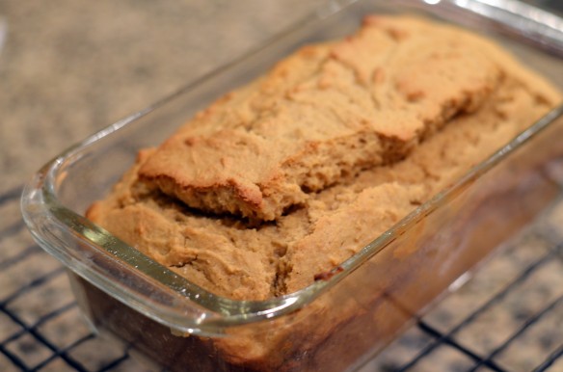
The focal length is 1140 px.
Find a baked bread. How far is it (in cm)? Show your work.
Position in the image: (322, 155)
Endpoints: (133, 244), (515, 63)
Size in pixels = √((515 - 133)² + (244 - 63)²) = 423 px
True size ≈ 17.0 cm
Distance = focal length · true size / size in pixels = 1140 · 17.0 / 423 = 45.8 cm
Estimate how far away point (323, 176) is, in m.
0.447
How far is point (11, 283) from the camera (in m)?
0.490
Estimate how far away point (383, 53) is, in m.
0.509
